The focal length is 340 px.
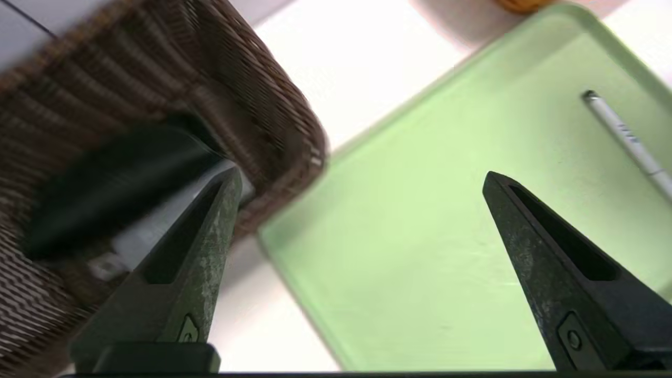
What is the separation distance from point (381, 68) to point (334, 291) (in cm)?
22.3

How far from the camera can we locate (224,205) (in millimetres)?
107

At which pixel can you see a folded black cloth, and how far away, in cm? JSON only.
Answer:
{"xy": [115, 178], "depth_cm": 28.1}

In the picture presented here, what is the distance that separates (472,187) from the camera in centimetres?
31.4

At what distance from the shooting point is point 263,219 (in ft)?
0.721

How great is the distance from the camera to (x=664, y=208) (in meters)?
0.301

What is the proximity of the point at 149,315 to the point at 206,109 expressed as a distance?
0.977ft

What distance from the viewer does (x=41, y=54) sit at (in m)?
0.233

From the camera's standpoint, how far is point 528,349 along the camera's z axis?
28.6 cm

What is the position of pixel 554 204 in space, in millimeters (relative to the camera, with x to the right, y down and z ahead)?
(199, 14, 307)

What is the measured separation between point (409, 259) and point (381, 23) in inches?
9.53

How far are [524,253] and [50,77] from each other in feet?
1.032

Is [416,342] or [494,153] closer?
[416,342]

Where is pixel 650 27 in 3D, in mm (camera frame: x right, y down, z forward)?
(309, -159, 334)

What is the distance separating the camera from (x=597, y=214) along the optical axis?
0.304 meters

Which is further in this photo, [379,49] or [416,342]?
[379,49]

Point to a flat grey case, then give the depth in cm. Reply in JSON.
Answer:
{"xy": [156, 225], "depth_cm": 29.6}

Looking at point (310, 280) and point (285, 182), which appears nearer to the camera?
point (285, 182)

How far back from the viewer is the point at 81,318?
0.290 meters
